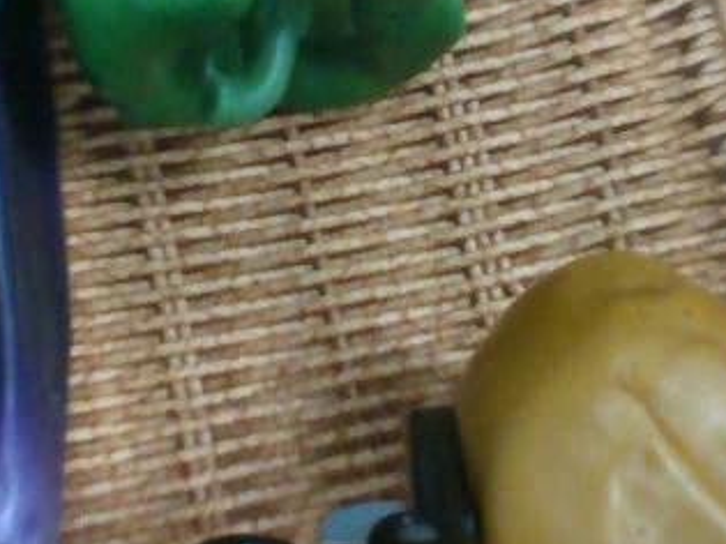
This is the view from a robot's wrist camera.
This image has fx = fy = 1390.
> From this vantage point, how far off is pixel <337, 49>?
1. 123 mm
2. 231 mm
2. 231 mm
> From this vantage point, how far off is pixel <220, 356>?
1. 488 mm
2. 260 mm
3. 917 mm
2. 260 mm
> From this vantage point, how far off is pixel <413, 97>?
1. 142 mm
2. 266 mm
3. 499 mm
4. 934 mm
2. 266 mm
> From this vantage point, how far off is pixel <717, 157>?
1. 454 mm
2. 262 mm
2. 262 mm
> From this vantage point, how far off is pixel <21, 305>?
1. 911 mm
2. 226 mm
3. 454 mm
2. 226 mm
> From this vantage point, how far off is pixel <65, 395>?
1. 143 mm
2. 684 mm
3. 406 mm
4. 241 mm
4. 241 mm
